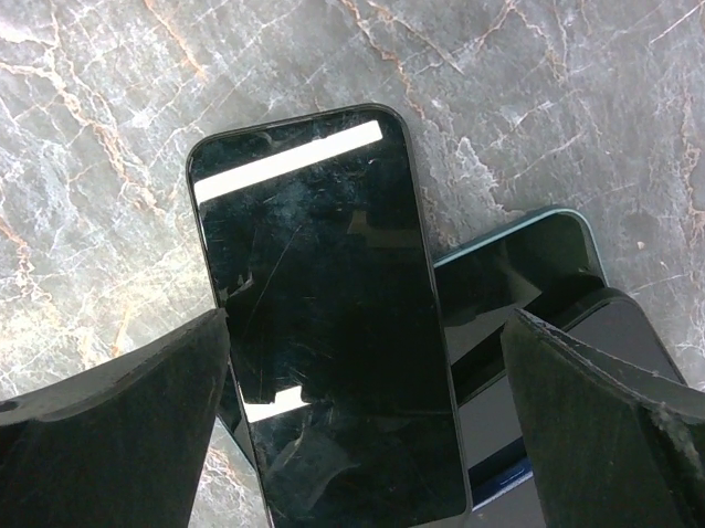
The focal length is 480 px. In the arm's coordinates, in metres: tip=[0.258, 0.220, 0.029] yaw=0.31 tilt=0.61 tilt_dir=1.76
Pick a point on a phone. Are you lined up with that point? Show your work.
Phone: at (302, 182)
Where the gripper would land if it went straight down: (364, 312)
Gap right in the picture: about -0.019 m
Gap up in the picture: about 0.041 m
Picture right, in the arm's axes = (cos(yaw), sin(yaw)) = (cos(0.31), sin(0.31)) = (0.952, 0.305)
Picture up, in the arm's axes = (-sin(yaw), cos(yaw)) = (-0.305, 0.952)
Move = gap right * picture right + gap up * picture up = -0.019 * (0.952, 0.305) + 0.041 * (-0.305, 0.952) = (-0.031, 0.033) m
Target = tip + move = (0.258, 0.220) + (-0.031, 0.033) = (0.227, 0.253) m
Length of the move = sqrt((-0.031)^2 + 0.033^2) = 0.045 m
Lined up (within 0.02 m)? 0.045 >= 0.02, so no
